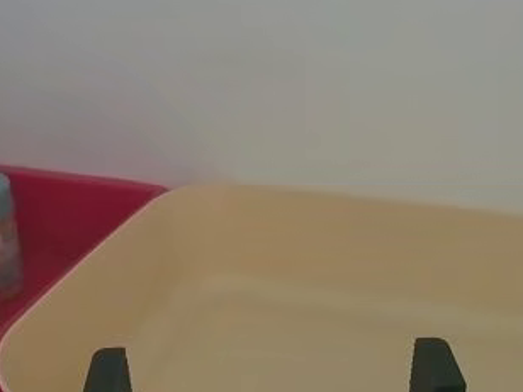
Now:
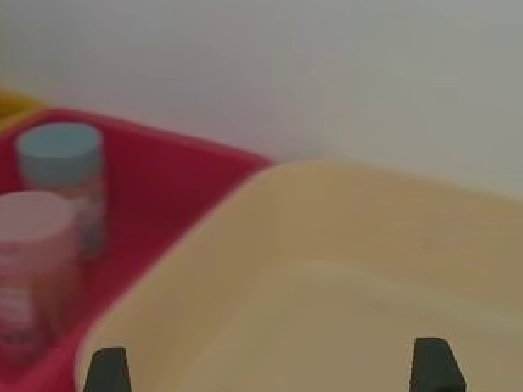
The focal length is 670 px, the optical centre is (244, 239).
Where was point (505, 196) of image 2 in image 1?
[370, 195]
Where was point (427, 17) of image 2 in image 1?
[284, 49]
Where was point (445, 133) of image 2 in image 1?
[314, 146]
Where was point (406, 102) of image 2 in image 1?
[278, 124]
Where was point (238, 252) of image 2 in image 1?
[143, 268]
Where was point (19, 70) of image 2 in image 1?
out of view
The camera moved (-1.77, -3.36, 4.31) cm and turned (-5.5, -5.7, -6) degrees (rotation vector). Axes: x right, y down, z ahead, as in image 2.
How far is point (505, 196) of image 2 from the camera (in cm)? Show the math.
Match in image 1: (370, 195)
Lens distortion: small
Without the rotation = (370, 195) rotated by (5.5, 5.7, 6) degrees = (450, 145)
Parallax in x = 450 - 505 = -55 px
Pixels from centre = 450 - 244 = 206 px
Depth = (focal length * move right - pixels from centre * move ahead) / parallax = (670 * (-1.77) - 206 * 4.31) / (-55) = (-1185.9 - 887.86) / (-55) = -2073.76 / (-55) = 37.7 cm
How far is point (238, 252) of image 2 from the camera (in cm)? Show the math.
Match in image 1: (143, 268)
Lens distortion: small
Without the rotation = (143, 268) rotated by (5.5, 5.7, 6) degrees = (211, 197)
Parallax in y = 197 - 252 = -55 px
Pixels from centre = 197 - 239 = -42 px
Depth = (focal length * move down - pixels from centre * move ahead) / parallax = (670 * (-3.36) - (-42) * 4.31) / (-55) = (-2251.2 - (-181.02)) / (-55) = -2070.18 / (-55) = 37.6 cm
